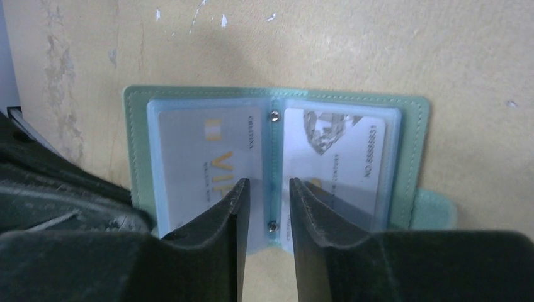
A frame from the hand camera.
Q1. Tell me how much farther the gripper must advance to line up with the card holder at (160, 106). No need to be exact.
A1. 12 mm

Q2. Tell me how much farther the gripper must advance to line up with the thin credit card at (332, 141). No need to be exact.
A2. 8 mm

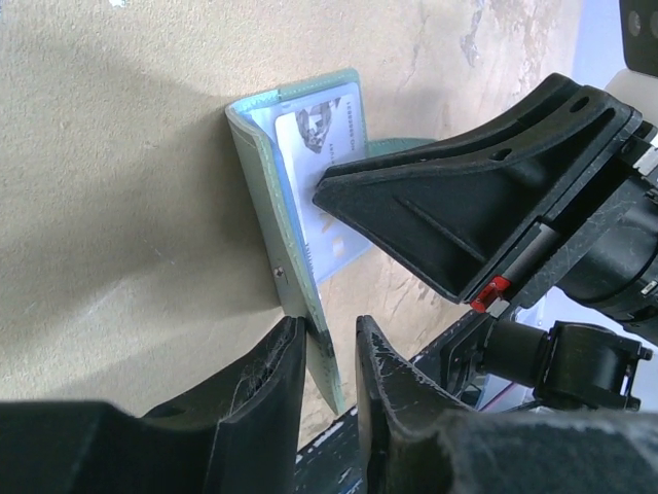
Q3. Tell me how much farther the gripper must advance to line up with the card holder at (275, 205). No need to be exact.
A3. 31 mm

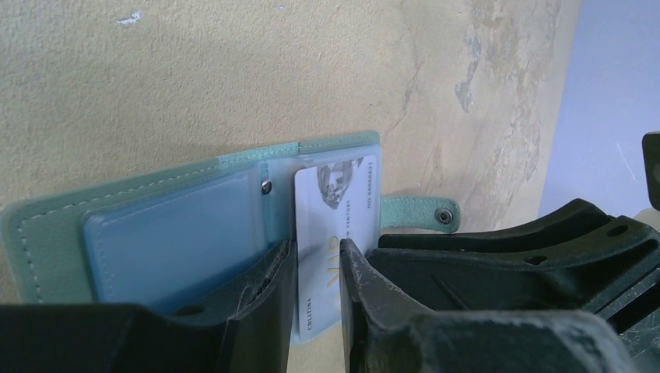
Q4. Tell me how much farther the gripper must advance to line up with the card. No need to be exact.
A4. 25 mm

